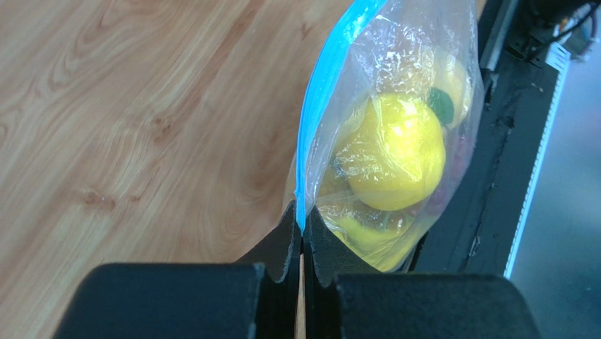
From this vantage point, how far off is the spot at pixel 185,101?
Somewhere near 30.9 centimeters.

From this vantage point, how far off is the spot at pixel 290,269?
Somewhere near 7.5 centimeters.

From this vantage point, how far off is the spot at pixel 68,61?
Somewhere near 28.5 centimeters.

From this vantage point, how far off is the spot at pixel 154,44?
Somewhere near 30.9 centimeters.

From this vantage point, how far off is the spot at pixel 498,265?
Somewhere near 37.5 centimeters.

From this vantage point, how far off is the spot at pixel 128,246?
Somewhere near 27.6 centimeters.

